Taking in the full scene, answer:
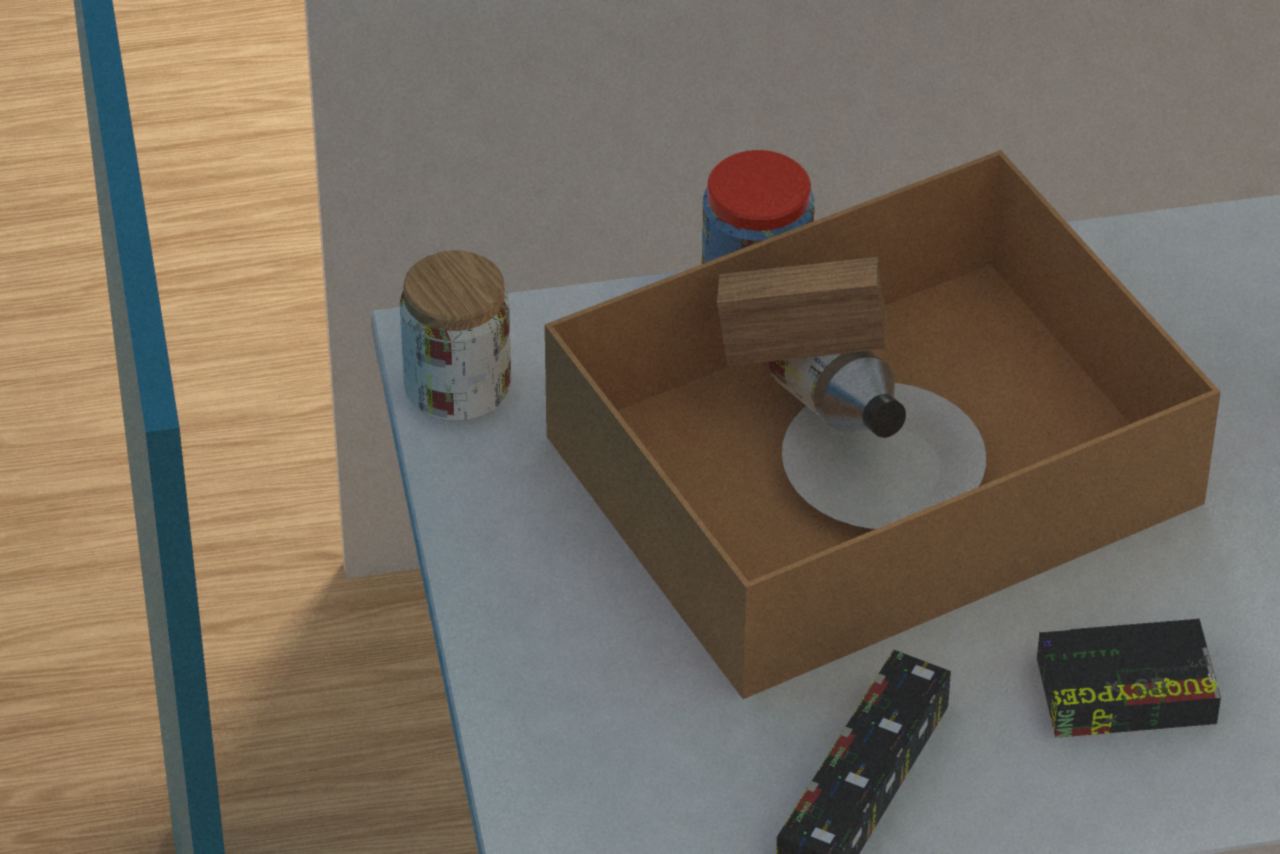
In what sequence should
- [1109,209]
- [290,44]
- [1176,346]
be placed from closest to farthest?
[1176,346] < [1109,209] < [290,44]

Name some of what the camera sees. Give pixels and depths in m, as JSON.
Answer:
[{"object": "box", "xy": [1128, 678], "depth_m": 3.067}, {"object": "block", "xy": [802, 311], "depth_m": 3.191}]

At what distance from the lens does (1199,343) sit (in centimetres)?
334.8

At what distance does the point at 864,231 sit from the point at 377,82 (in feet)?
1.62

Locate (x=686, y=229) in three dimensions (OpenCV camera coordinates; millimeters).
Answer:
(41, -173, 3757)

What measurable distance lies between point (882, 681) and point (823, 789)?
0.11 meters

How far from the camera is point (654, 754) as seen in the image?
305.6 cm

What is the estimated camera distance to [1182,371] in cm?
317.5

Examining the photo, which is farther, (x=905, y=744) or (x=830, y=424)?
(x=830, y=424)

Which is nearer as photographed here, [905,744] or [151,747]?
[905,744]

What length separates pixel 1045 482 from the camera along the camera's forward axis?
3105 mm

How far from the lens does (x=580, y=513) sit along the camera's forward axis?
322.0cm

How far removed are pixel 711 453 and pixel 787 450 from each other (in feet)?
0.20

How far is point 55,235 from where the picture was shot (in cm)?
431.8

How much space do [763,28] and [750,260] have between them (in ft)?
1.35

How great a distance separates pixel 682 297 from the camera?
10.636 ft

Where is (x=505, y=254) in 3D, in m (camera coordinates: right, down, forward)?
(-0.117, -0.150, 3.738)

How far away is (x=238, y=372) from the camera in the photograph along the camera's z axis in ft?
13.73
